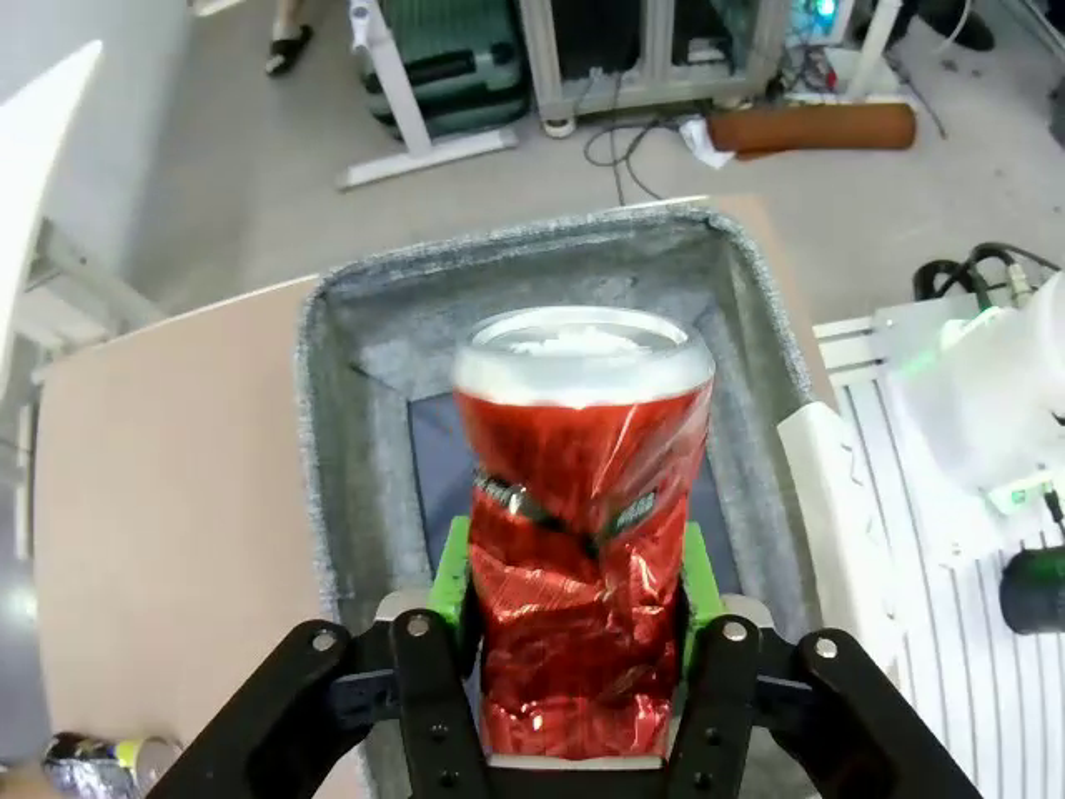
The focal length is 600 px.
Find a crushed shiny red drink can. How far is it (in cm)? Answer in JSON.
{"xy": [583, 400], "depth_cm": 9.5}
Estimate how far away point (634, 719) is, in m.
0.112
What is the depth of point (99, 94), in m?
1.293
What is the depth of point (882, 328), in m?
0.481
